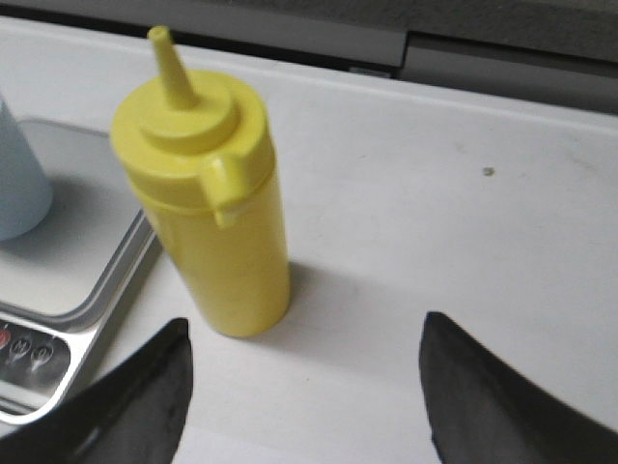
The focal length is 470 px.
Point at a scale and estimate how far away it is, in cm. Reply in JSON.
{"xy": [68, 270], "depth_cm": 29.2}
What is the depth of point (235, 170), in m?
0.170
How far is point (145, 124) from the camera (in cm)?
16.9
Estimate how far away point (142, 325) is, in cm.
30.6
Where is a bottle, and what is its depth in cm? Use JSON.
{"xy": [191, 144], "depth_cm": 16.8}
